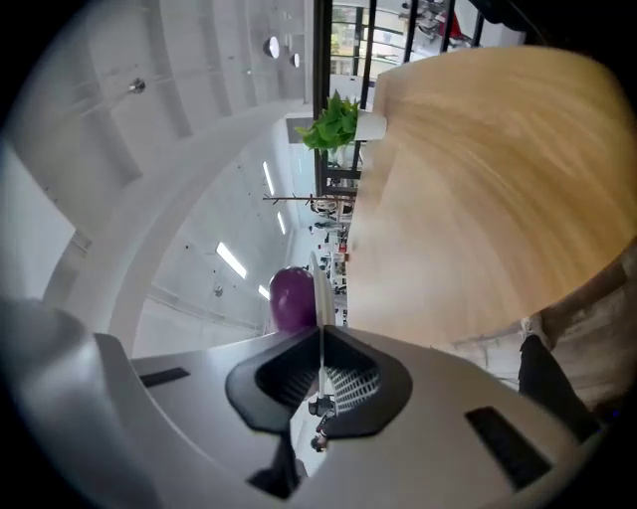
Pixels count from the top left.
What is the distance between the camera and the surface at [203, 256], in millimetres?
2939 millimetres from the camera.
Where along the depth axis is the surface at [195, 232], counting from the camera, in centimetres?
The surface at [195, 232] sits about 267.5 centimetres away.
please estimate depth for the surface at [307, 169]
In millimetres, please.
Estimated at 5407 millimetres.
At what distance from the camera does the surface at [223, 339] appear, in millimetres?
3188 millimetres, roughly.
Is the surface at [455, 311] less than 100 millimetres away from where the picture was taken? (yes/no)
no
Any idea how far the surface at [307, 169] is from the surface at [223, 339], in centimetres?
Close to 626.5 centimetres.
